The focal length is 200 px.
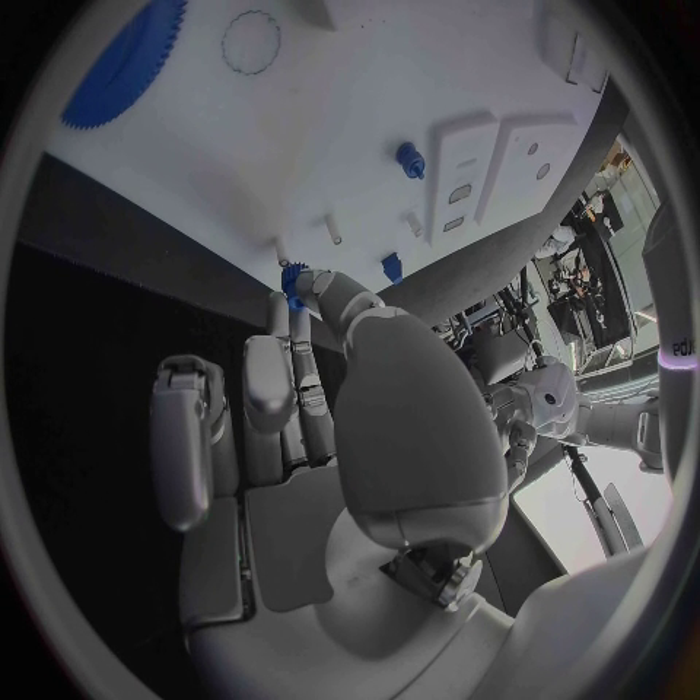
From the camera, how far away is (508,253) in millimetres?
308

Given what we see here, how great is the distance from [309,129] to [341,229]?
2.88 inches

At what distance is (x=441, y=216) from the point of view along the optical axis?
0.155 meters

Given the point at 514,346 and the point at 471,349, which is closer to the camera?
the point at 514,346

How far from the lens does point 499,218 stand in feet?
0.599

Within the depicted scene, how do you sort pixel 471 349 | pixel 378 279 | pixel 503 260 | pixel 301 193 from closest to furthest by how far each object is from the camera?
pixel 301 193
pixel 378 279
pixel 503 260
pixel 471 349

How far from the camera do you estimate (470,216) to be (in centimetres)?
16.7

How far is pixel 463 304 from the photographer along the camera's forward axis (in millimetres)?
516

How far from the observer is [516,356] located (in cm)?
109.5

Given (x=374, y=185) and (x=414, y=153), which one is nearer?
(x=414, y=153)

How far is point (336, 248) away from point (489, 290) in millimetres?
567

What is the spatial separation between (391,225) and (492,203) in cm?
12.2

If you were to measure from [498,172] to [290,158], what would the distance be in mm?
170

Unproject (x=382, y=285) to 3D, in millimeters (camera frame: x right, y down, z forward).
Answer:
(50, -65, 244)

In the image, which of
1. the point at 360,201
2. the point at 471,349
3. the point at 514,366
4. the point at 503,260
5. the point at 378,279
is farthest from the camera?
the point at 471,349

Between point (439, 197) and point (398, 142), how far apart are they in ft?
0.197

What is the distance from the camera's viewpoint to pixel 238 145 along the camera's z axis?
0.221ft

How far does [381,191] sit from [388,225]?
35 mm

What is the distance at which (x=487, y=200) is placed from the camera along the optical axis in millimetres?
144

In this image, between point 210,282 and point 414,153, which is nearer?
point 414,153

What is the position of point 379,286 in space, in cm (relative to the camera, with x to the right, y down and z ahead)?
(4.6, -6.4, 24.6)

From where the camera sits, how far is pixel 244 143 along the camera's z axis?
0.068m

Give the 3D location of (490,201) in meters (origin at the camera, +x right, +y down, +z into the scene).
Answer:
(0.151, -0.122, 0.148)
